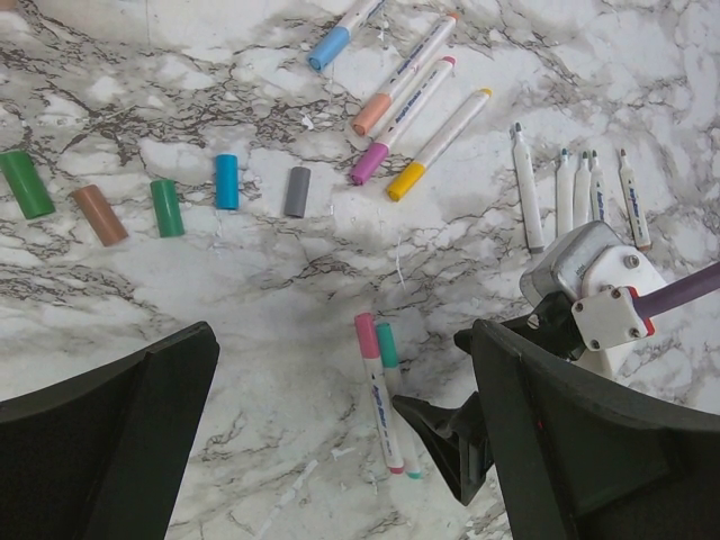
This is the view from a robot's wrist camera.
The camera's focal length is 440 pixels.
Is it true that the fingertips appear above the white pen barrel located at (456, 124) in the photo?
Nope

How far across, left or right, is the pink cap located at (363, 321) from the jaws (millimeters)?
8 millimeters to the right

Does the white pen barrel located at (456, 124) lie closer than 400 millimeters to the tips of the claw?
Yep

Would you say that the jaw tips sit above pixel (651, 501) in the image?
Yep

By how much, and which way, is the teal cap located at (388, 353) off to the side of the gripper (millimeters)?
25 millimeters to the right

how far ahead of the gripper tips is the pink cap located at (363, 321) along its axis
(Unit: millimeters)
89 millimeters

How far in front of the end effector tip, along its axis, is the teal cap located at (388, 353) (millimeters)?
77 millimeters

